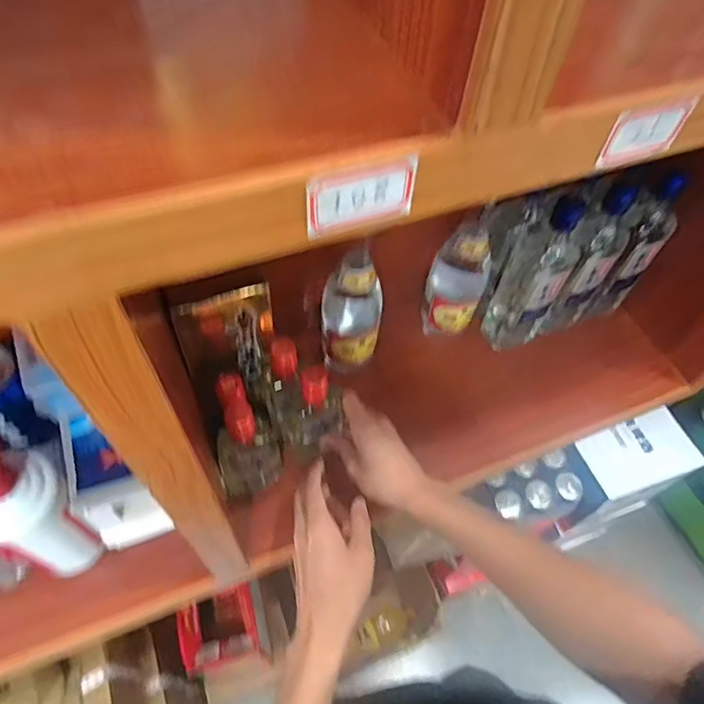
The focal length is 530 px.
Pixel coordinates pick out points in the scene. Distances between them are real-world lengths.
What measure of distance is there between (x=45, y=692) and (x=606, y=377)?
0.90m

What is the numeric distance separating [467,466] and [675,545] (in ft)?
3.86

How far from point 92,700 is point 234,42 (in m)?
0.89

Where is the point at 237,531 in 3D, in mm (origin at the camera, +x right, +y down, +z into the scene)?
(-131, 205, 602)

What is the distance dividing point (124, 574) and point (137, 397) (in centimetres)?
51.7

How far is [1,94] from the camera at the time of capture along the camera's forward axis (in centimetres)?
19.1

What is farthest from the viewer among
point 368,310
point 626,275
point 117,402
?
point 626,275

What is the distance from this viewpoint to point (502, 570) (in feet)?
1.52

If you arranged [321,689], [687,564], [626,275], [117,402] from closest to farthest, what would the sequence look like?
1. [117,402]
2. [321,689]
3. [626,275]
4. [687,564]

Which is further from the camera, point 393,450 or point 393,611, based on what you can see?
point 393,611

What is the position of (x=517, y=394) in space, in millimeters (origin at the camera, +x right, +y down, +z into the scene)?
(250, 64, 794)

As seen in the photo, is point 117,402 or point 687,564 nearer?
point 117,402

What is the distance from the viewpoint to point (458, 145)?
0.20 metres

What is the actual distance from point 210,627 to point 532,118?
1.23m

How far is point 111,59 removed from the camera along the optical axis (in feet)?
0.68

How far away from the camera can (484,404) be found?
797 mm

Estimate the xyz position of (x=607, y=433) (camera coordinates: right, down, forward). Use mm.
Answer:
(523, 167, 1078)

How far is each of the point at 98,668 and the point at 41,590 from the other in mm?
284

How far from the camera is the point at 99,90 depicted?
0.645 feet

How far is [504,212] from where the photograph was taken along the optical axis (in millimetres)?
634

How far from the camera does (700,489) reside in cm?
145.6

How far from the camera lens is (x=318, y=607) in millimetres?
452
